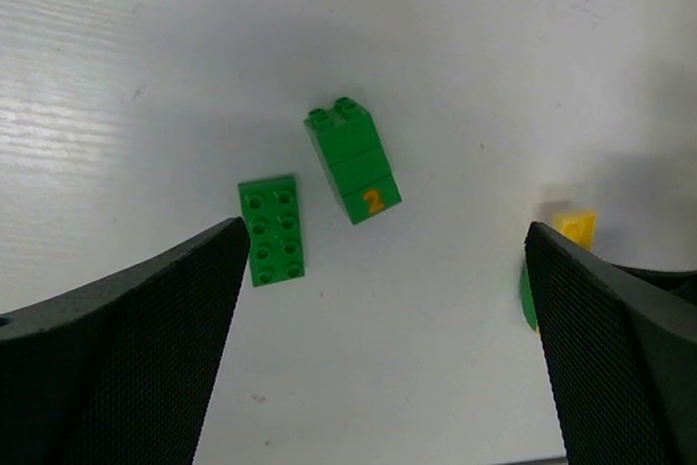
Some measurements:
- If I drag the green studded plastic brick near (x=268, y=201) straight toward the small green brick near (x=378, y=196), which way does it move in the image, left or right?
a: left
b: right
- b
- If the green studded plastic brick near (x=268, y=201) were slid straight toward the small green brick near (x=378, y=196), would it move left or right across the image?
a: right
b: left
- a
